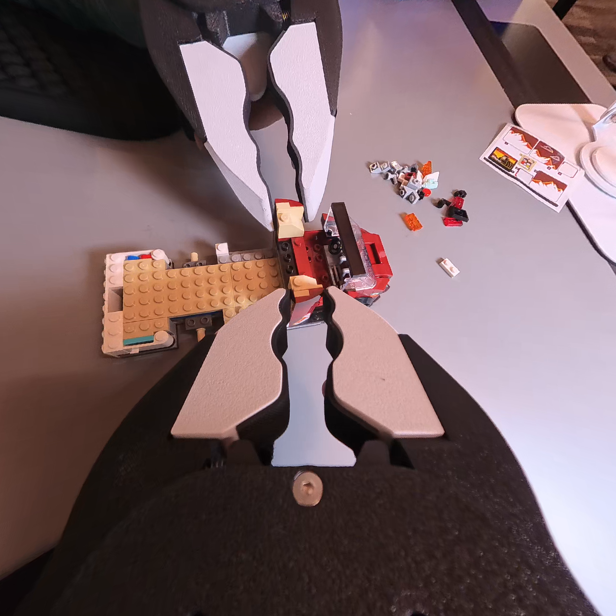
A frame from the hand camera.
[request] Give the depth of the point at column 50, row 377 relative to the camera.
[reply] 15.4 cm.
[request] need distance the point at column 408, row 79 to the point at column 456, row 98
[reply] 6.1 cm.
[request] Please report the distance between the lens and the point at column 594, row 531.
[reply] 17.0 cm.
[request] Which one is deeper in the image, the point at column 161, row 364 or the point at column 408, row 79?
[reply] The point at column 408, row 79.
